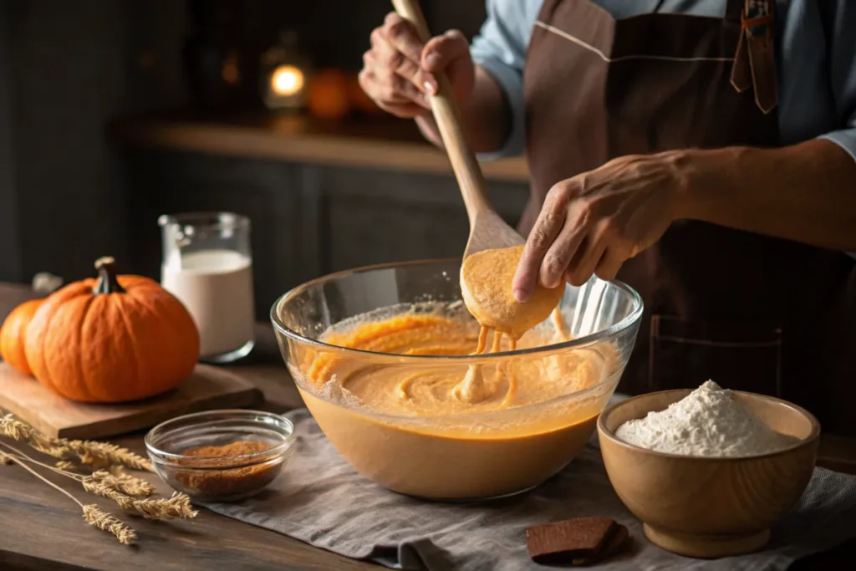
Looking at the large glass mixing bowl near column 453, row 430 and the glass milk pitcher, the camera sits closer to the large glass mixing bowl.
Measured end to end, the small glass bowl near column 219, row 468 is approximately 0.11 m.
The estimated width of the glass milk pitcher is 0.09 m.
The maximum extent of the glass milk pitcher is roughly 0.15 m.
